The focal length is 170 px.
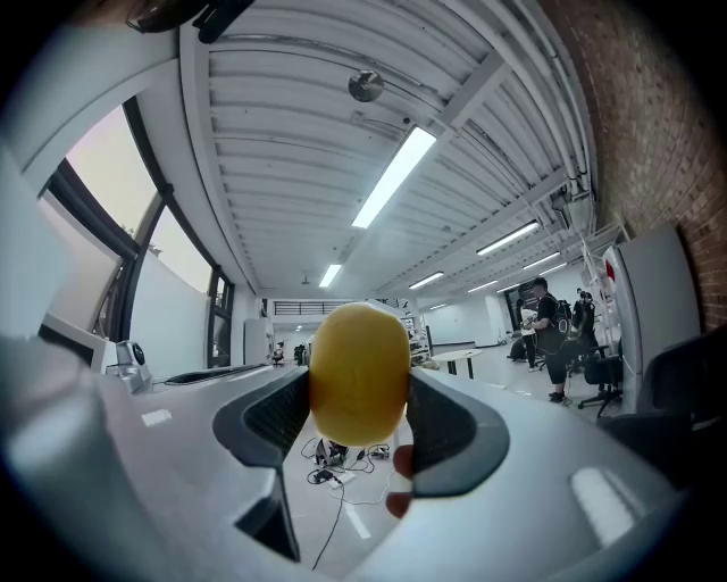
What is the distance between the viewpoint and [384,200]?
1.383m

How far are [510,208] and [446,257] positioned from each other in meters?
1.396

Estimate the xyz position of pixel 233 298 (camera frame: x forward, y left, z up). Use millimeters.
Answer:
(2851, 2466, -227)

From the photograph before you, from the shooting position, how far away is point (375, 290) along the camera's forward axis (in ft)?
17.092

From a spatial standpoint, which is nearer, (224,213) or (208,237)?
(224,213)

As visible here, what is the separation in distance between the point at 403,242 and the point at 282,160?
2.150 m

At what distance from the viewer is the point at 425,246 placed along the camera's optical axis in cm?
296.8

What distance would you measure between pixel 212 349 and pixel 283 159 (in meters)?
2.463

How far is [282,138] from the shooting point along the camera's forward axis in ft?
3.252

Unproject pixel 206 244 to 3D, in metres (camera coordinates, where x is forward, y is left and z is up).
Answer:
(1.731, 2.007, 0.541)

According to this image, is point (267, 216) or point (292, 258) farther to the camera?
point (292, 258)

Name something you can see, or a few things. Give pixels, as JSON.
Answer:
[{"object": "soap", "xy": [358, 373]}]

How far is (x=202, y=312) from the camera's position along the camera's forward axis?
1.809 meters

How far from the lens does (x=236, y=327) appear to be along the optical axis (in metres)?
2.693

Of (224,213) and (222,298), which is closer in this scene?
(224,213)

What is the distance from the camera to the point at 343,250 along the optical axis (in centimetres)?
282.4

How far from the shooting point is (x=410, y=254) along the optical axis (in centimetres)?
321.6

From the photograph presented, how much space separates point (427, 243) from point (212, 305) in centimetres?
356.2
